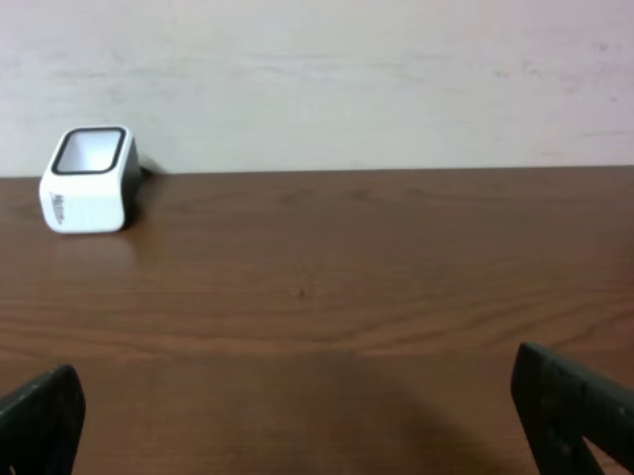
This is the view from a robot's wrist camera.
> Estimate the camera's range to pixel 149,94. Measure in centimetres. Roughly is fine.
That's 53 centimetres.
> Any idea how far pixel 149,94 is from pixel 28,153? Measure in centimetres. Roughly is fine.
Estimated: 20 centimetres.
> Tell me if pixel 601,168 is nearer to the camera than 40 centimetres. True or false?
False
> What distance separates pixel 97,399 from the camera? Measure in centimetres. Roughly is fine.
I'd say 28 centimetres.
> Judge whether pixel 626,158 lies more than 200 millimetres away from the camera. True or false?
True
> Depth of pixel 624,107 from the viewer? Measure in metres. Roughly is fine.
About 0.58 metres from the camera.
